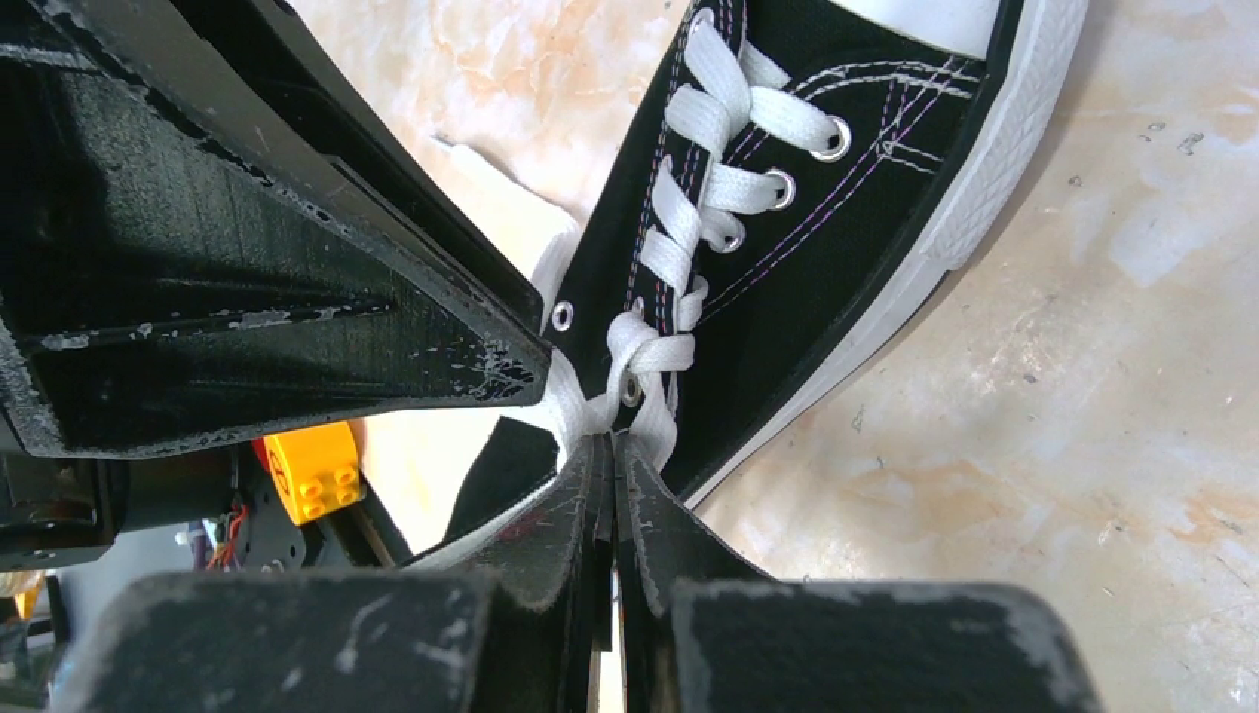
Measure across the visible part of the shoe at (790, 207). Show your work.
Physical size ≈ 8.7 cm
Edges: (631, 127), (938, 283)
Size in the image = √((938 - 631)² + (283 - 127)²) = 344 px
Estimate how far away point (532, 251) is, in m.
0.240
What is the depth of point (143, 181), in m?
0.088
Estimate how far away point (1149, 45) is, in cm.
12.9
